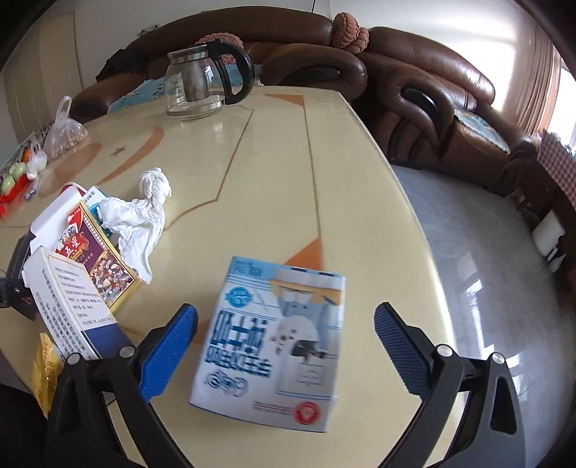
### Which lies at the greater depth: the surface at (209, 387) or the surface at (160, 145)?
the surface at (160, 145)

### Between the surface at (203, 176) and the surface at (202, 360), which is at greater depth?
the surface at (203, 176)

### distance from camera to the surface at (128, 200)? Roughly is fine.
218 millimeters

